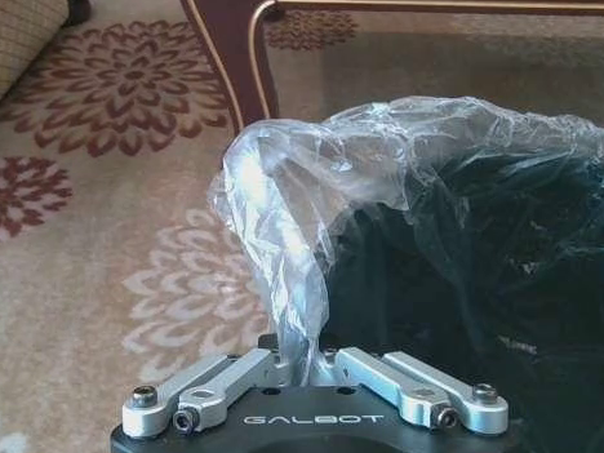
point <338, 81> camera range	113.7 centimetres
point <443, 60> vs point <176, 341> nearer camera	point <176, 341>
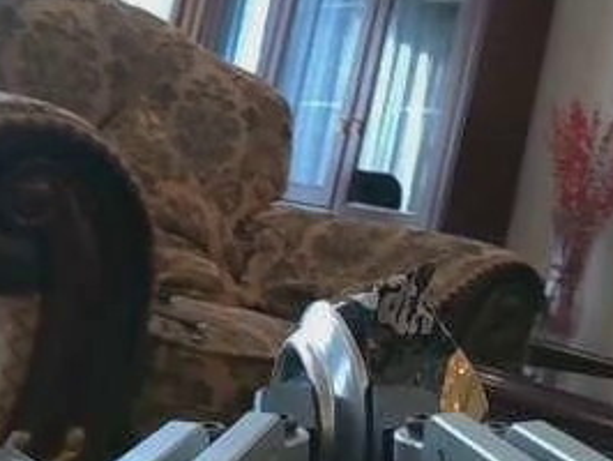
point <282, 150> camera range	214.3 centimetres
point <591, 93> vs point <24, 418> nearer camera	point <24, 418>
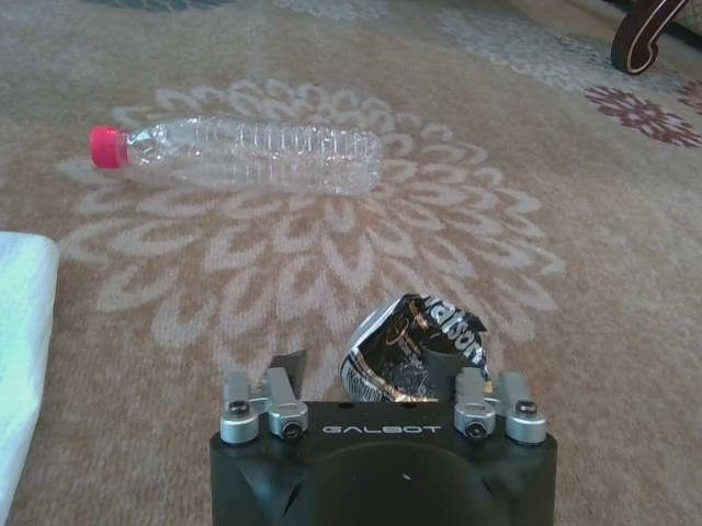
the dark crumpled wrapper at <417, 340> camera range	24.5 centimetres
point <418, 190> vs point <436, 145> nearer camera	point <418, 190>
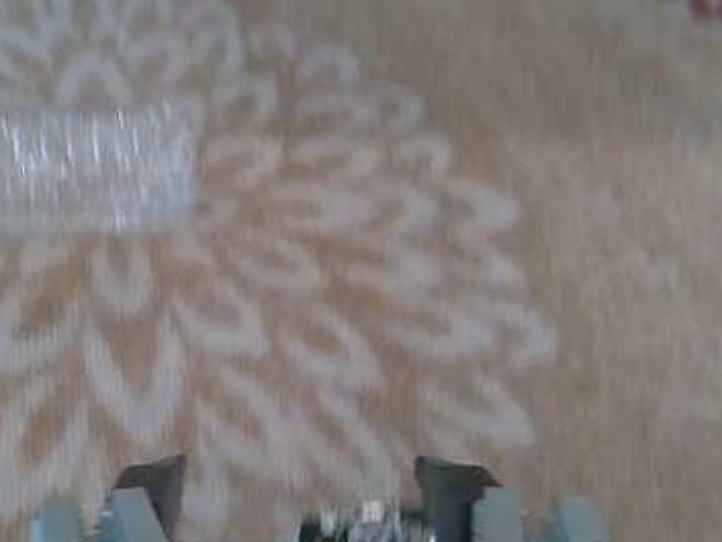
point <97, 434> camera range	31.0 centimetres
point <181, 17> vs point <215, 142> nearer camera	point <215, 142>
